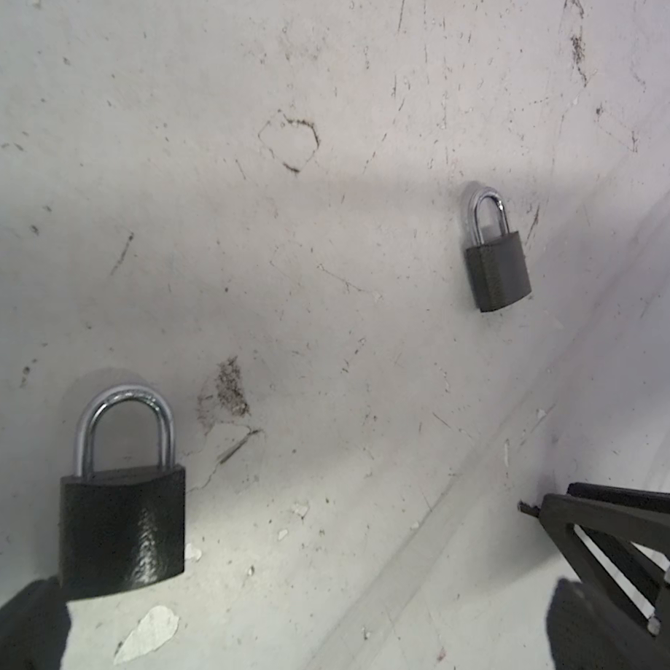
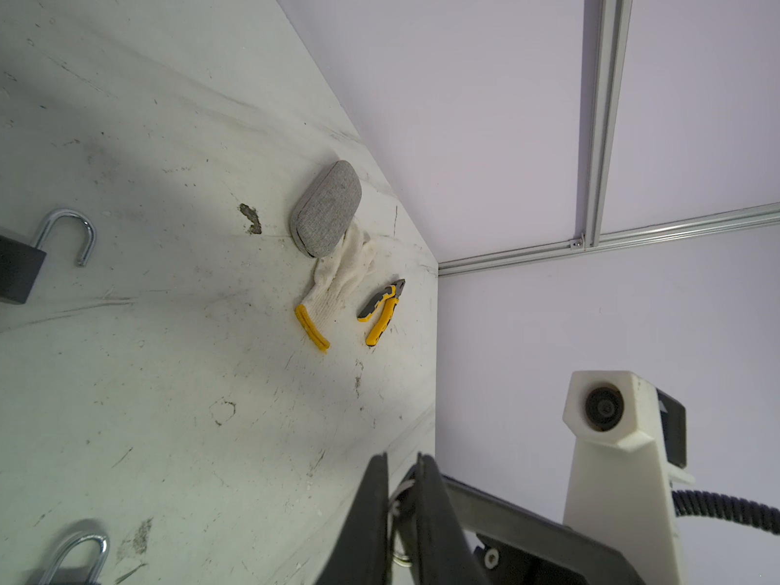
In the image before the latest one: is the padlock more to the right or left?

left

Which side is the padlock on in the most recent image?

left

